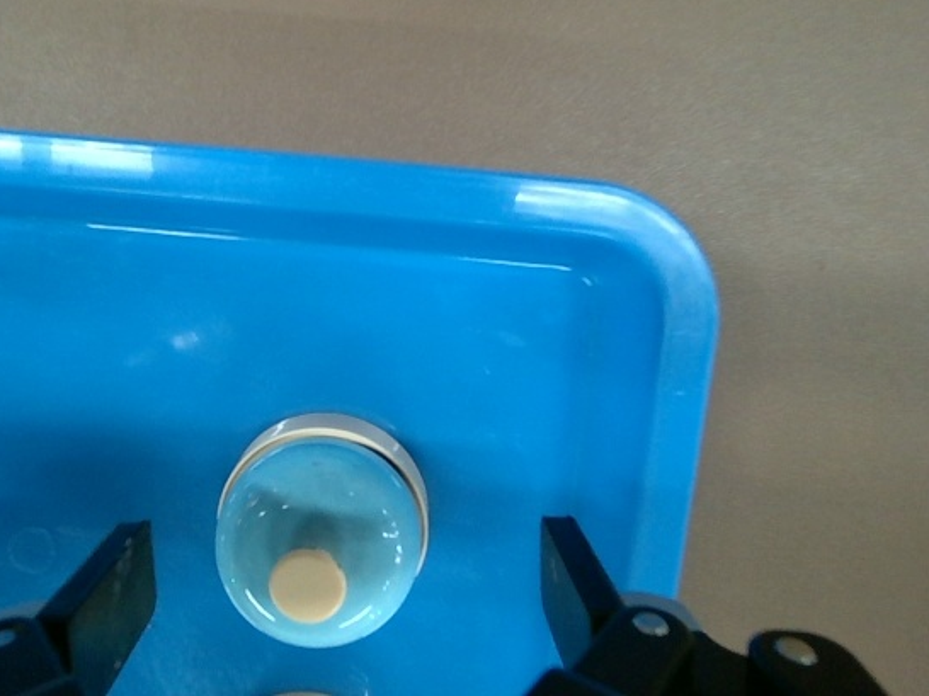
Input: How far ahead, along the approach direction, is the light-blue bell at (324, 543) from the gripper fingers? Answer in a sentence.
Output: Measured along the approach axis, the fingertips are short of the light-blue bell at (324, 543) by 0.7cm.
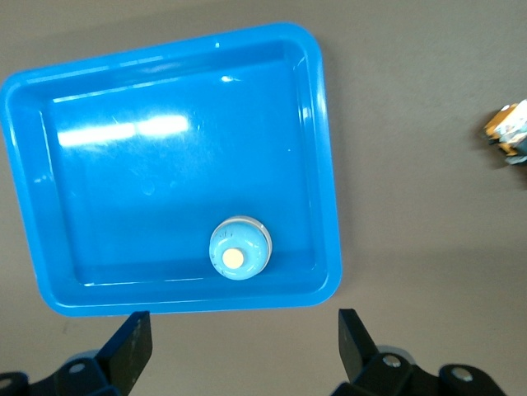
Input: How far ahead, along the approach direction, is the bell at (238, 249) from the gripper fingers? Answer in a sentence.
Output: Measured along the approach axis, the fingertips are short of the bell at (238, 249) by 13.8cm.
